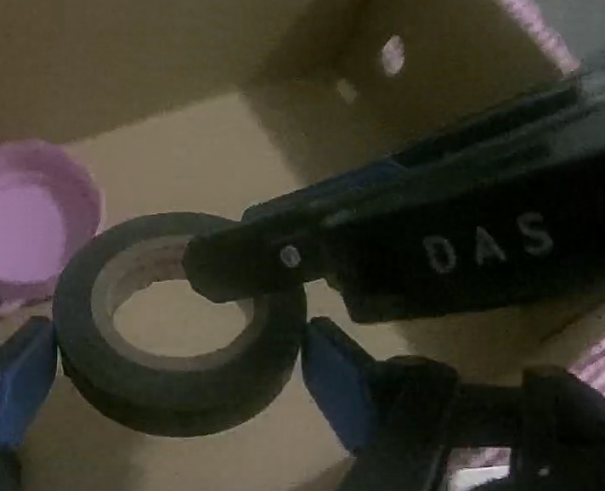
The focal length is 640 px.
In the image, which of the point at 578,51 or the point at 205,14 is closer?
the point at 205,14

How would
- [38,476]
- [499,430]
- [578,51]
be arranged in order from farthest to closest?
[578,51] > [38,476] > [499,430]

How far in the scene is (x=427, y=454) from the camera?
80 millimetres

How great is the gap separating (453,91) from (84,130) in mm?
199

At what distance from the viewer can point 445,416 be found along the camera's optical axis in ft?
0.297

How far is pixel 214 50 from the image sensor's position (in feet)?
1.007

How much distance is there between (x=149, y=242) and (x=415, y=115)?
0.242 metres

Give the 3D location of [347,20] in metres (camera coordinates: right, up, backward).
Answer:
(0.029, 0.129, -0.353)

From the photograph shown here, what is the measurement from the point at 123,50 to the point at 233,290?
0.573ft

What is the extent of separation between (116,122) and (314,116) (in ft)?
0.370

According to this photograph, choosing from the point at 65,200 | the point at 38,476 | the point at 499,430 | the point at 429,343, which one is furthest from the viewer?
the point at 429,343

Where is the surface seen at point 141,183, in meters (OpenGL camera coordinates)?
(-0.079, 0.031, -0.305)

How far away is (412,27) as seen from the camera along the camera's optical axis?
341mm

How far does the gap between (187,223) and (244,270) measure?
0.031m

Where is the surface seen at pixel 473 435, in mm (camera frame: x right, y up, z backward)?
(28, -30, -95)

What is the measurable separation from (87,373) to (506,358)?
23.0 centimetres

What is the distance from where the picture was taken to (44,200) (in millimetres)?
260

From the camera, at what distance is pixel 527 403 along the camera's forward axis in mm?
93

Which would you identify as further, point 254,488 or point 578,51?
point 578,51

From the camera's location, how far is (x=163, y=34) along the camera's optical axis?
27.6 cm

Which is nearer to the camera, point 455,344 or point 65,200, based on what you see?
point 65,200

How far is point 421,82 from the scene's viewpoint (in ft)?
1.151

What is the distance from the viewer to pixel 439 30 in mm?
329
